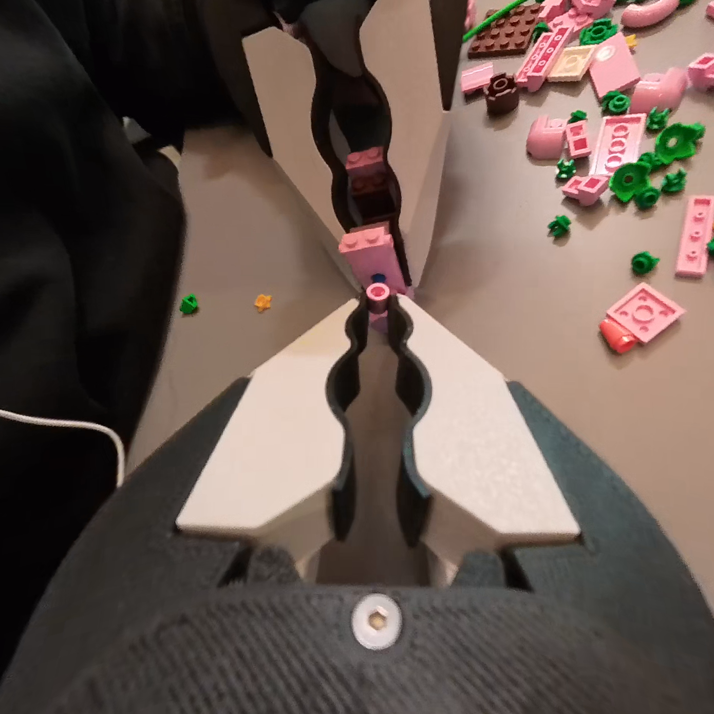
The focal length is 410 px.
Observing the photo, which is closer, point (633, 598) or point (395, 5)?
point (633, 598)

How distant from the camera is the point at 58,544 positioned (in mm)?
202

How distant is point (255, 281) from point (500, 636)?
0.21 m

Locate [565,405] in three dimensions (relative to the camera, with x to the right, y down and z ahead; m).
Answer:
(0.072, 0.016, 0.139)

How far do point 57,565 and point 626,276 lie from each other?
27.2cm

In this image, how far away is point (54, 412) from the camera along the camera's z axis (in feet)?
0.62

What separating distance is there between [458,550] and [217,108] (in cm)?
34.8

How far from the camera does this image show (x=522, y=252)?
16.5 cm

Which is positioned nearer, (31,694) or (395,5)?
(31,694)

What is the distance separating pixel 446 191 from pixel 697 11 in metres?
0.13

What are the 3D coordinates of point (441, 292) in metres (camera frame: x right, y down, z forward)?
(0.038, -0.029, 0.176)

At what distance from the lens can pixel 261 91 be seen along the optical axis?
0.15 m

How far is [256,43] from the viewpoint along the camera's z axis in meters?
0.14

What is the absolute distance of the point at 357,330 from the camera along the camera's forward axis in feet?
0.39

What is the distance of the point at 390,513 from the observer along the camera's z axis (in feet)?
0.50

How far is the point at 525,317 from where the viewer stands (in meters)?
0.16

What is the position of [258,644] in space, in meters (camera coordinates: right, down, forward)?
(-0.011, 0.033, 0.051)

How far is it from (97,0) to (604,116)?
1.124 feet

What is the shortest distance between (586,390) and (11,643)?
0.27 m

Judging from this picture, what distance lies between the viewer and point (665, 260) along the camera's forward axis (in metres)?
0.14
